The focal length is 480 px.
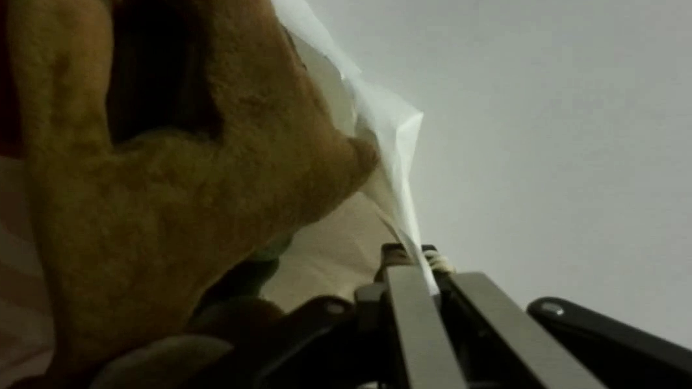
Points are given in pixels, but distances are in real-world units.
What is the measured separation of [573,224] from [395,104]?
102mm

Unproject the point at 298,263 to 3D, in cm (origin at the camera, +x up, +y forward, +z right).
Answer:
(-2.9, 19.8, -2.0)

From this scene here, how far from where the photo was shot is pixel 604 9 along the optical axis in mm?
207

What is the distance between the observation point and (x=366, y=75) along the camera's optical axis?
0.220 meters

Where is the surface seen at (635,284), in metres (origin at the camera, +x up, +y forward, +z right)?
(-0.043, 0.235, 0.139)

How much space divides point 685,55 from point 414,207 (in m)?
0.129

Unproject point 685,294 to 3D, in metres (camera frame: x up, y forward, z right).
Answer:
(-0.048, 0.234, 0.162)

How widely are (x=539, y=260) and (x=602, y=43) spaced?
3.97 inches

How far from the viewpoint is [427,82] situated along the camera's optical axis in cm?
21.9

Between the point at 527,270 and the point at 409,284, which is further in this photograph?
the point at 527,270

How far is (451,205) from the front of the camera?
0.762 ft

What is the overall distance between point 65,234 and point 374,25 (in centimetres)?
15.4

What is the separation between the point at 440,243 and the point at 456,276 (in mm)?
94

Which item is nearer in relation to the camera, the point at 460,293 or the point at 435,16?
the point at 460,293

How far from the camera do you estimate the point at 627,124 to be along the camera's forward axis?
217 mm

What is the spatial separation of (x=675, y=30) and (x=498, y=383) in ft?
0.602

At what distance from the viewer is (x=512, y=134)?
0.222 metres

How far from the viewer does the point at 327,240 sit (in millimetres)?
196

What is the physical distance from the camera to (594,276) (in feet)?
0.772

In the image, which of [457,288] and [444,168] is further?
[444,168]

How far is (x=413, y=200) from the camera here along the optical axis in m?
0.233
